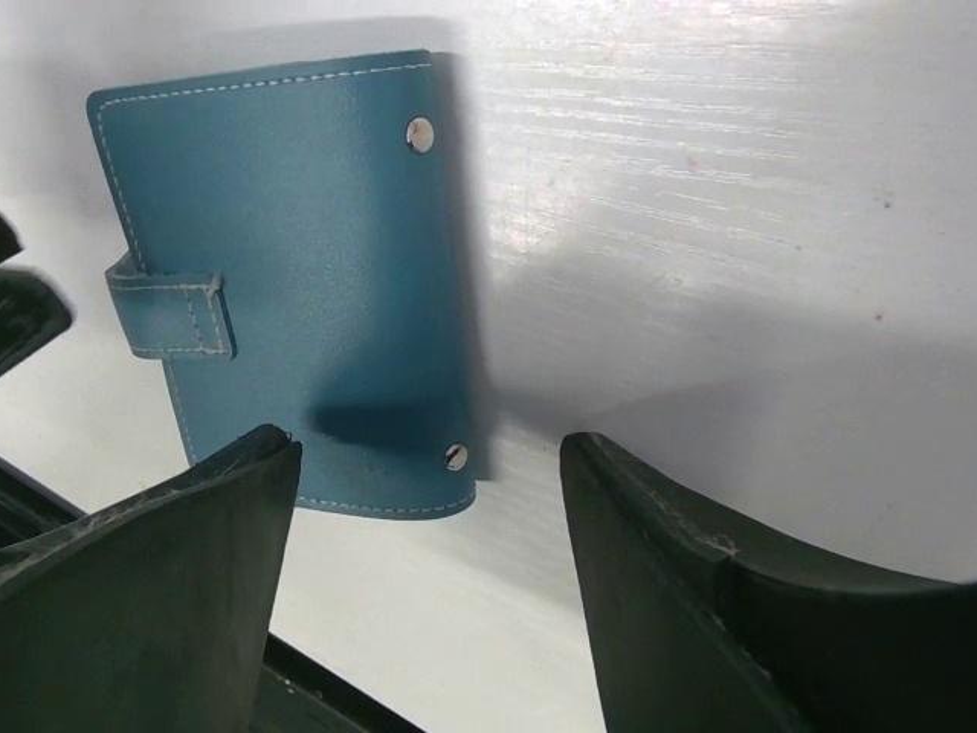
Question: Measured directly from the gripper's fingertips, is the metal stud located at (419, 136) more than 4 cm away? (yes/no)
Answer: Yes

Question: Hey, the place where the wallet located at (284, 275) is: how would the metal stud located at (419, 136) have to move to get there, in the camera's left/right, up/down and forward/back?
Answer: Left: 3.1 cm, down: 2.5 cm, forward: 1.9 cm

